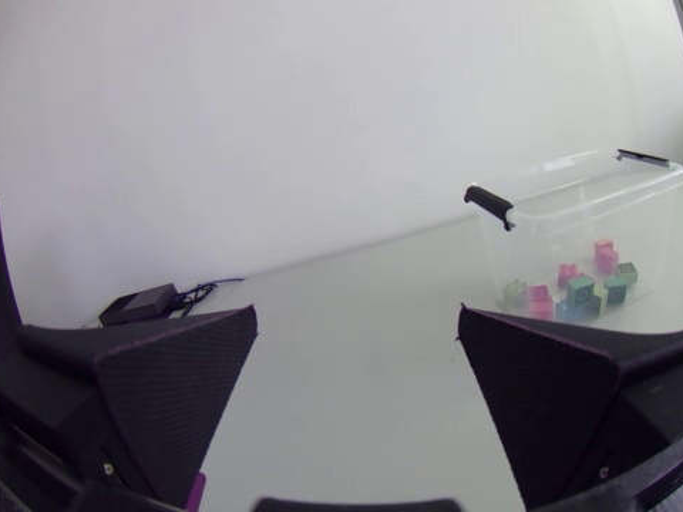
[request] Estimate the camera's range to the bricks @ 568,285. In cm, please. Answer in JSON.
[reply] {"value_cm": 28.2}
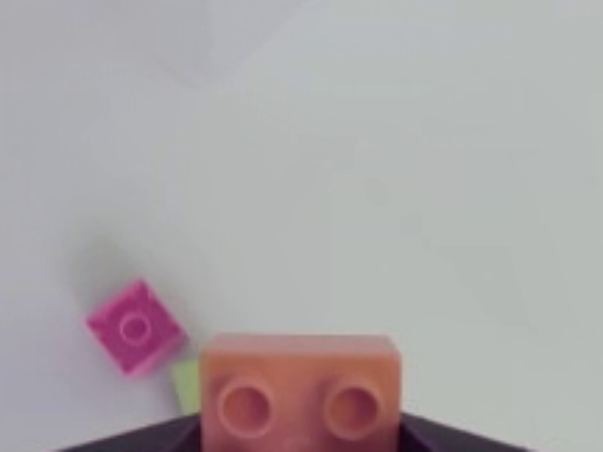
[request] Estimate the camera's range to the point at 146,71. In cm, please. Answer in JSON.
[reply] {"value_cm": 32.7}
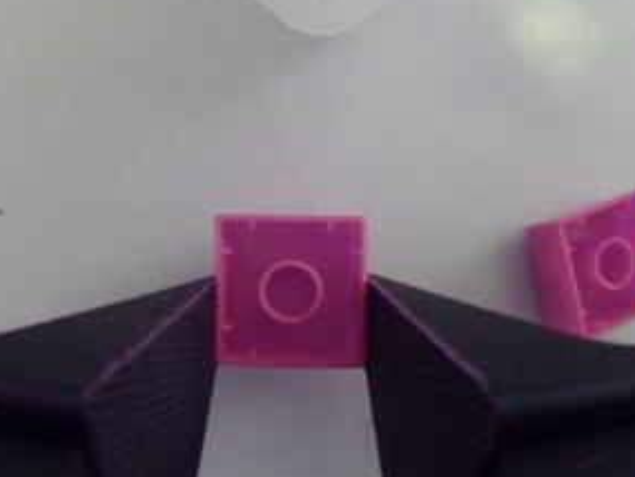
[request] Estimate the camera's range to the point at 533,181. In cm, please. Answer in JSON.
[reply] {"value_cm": 13.4}
